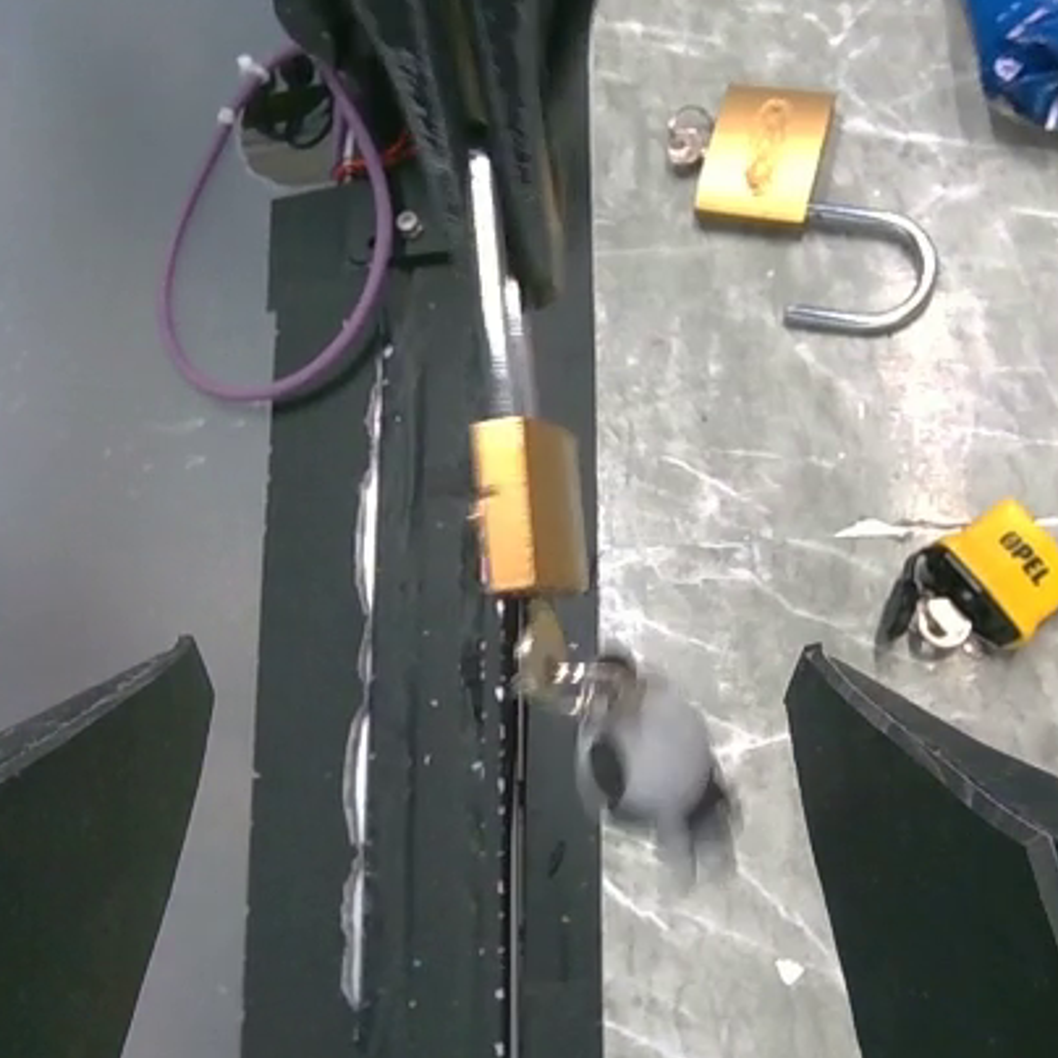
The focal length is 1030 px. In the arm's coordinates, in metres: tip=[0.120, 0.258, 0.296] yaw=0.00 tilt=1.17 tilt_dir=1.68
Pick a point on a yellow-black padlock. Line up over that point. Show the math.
Yellow-black padlock: at (991, 582)
Where the gripper would land: (510, 689)
Gap right in the image ~ 0.116 m
Gap up in the image ~ 0.071 m
Image right, in the arm's axes = (cos(yaw), sin(yaw)) = (cos(0.00), sin(0.00)) = (1.000, 0.000)
Image up, in the arm's axes = (-sin(yaw), cos(yaw)) = (0.000, 1.000)
Move = gap right * image right + gap up * image up = 0.116 * (1.000, 0.000) + 0.071 * (0.000, 1.000) = (0.116, 0.071) m
Goal = tip + move = (0.120, 0.258) + (0.116, 0.071) = (0.236, 0.329) m
Distance to move = sqrt(0.116**2 + 0.071**2) = 0.136 m
Lined up to begin with (within 0.02 m)? 0.136 >= 0.02, so no
